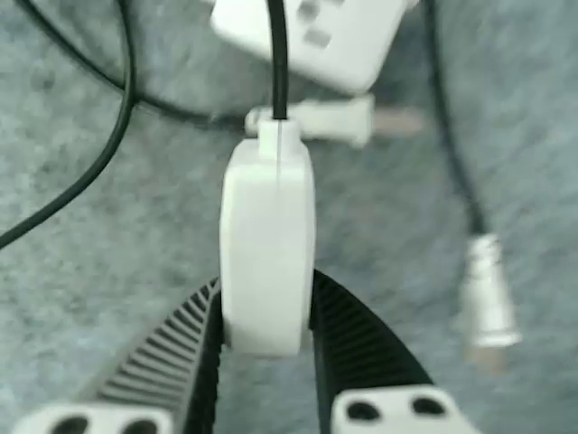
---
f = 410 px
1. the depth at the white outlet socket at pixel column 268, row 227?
about 9.5 centimetres
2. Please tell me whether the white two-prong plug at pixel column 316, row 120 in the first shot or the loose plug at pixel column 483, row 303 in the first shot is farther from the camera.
the loose plug
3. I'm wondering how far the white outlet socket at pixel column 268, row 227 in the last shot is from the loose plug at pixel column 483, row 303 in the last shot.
about 9.4 centimetres
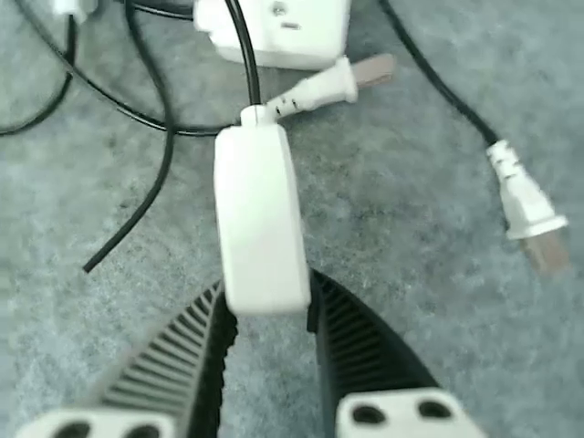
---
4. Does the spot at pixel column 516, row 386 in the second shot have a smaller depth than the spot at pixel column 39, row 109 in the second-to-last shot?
no
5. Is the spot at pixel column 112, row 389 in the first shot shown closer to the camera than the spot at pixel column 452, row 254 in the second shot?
yes
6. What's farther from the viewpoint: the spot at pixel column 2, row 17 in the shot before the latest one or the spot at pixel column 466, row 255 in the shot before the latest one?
the spot at pixel column 466, row 255 in the shot before the latest one
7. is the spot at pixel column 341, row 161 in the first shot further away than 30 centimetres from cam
no
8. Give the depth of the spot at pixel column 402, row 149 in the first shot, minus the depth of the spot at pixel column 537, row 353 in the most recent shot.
-2.4 centimetres
